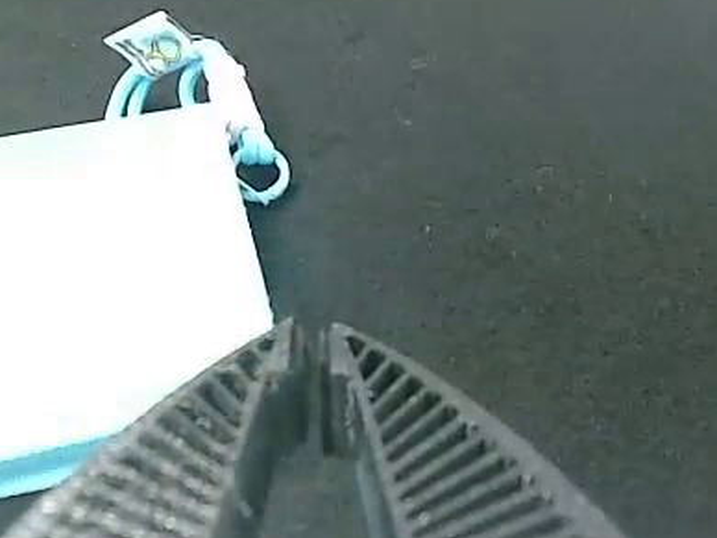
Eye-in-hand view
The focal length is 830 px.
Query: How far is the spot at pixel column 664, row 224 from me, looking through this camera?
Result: Around 282 millimeters.
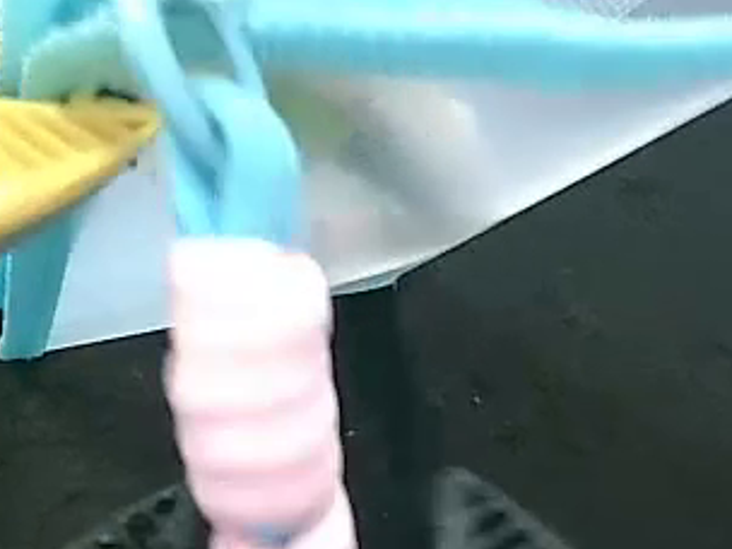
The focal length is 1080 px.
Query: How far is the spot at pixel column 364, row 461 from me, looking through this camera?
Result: Around 281 millimeters.
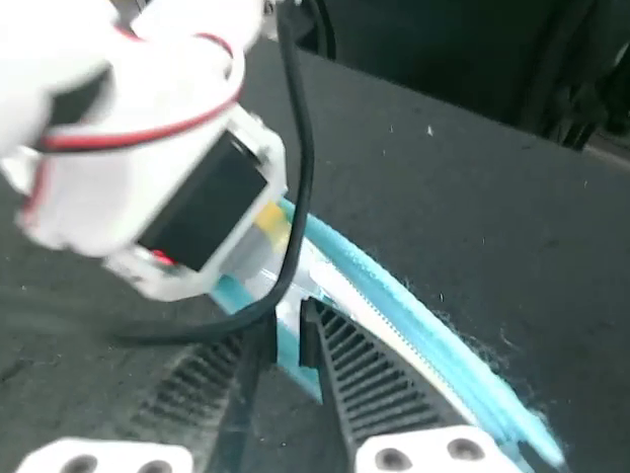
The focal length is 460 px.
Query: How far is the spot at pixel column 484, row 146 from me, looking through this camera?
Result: Around 413 millimeters.
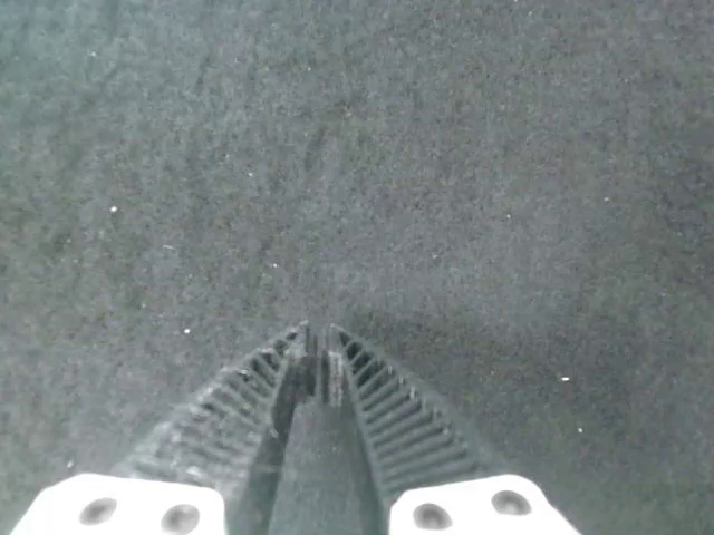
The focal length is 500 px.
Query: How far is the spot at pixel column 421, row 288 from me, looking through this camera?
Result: Around 141 millimeters.
